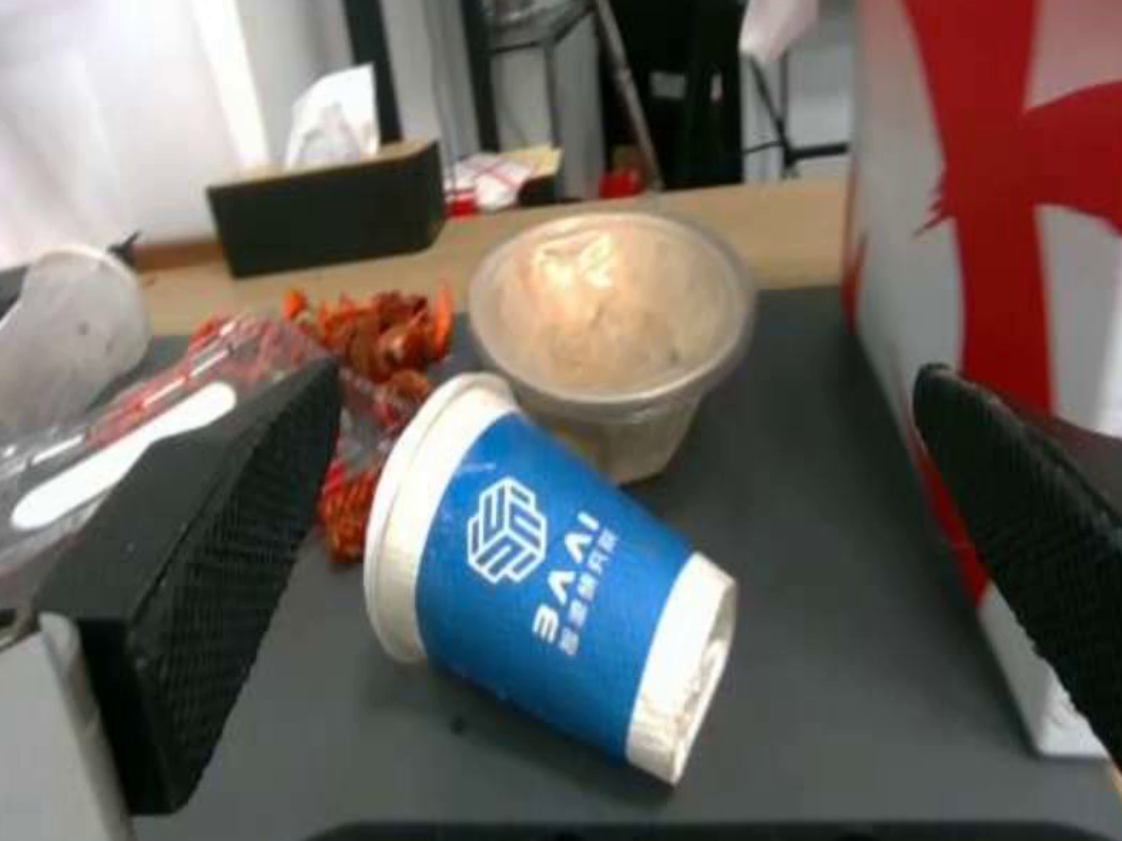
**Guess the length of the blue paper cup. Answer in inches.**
5.3 inches

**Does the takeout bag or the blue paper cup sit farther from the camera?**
The blue paper cup

